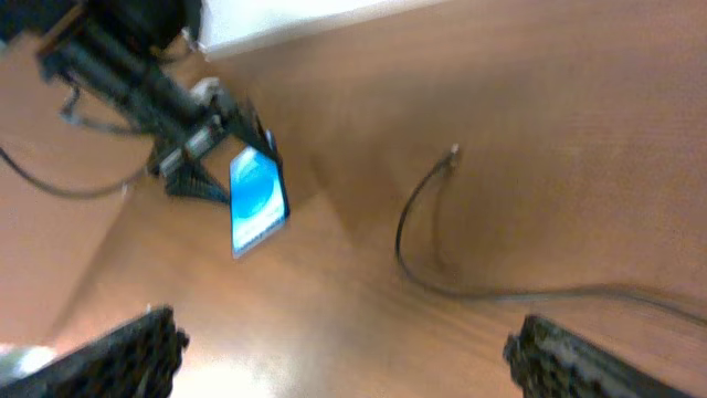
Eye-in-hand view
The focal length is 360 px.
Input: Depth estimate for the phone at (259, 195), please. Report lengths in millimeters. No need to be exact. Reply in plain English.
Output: The phone at (259, 195) sits about 392 mm away.
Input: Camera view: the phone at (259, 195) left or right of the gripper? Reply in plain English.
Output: left
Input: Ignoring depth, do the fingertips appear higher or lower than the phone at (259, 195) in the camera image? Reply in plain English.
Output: In the camera image, the fingertips appear lower than the phone at (259, 195).
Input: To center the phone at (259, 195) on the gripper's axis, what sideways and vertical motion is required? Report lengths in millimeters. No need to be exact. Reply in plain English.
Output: Move 102 mm to the left and 89 mm down.
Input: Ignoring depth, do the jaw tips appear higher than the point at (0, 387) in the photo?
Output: Yes.
